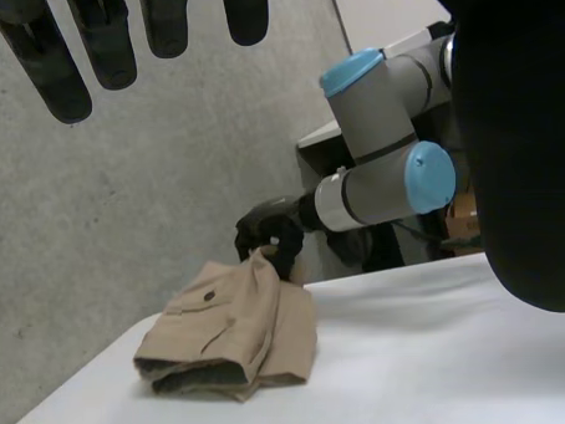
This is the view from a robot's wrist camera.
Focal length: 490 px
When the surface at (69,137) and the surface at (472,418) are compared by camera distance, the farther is the surface at (69,137).
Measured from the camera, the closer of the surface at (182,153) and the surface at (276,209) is the surface at (276,209).
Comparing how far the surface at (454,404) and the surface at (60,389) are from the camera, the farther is the surface at (60,389).
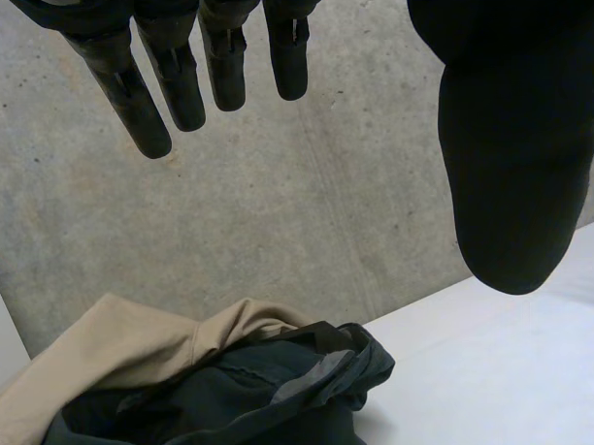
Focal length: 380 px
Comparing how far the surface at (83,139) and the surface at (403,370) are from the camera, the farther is the surface at (83,139).
